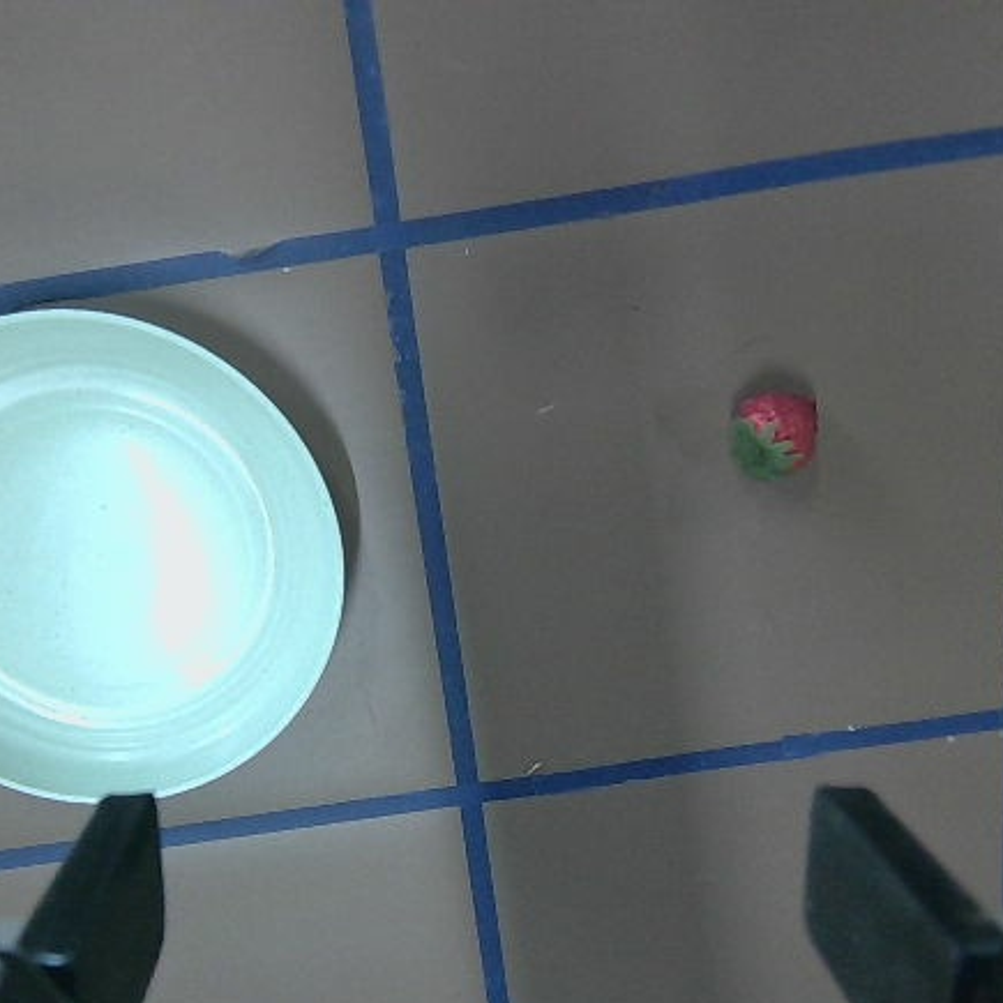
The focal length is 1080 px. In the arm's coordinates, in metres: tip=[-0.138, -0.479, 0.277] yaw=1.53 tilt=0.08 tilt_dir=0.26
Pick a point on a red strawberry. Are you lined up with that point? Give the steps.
Red strawberry: at (773, 427)
Spot straight below the gripper: (433, 454)
Offset right in the image ~ 0.126 m
Offset up in the image ~ 0.012 m
Image right, in the arm's axes = (cos(yaw), sin(yaw)) = (cos(1.53), sin(1.53)) = (0.041, 0.999)
Image up, in the arm's axes = (-sin(yaw), cos(yaw)) = (-0.999, 0.041)
Move = offset right * image right + offset up * image up = 0.126 * (0.041, 0.999) + 0.012 * (-0.999, 0.041) = (-0.007, 0.126) m
New position = tip + move = (-0.138, -0.479) + (-0.007, 0.126) = (-0.145, -0.353) m
Distance to move = sqrt((-0.007)**2 + 0.126**2) = 0.126 m
Lined up (within 0.02 m)? 0.126 >= 0.02, so no
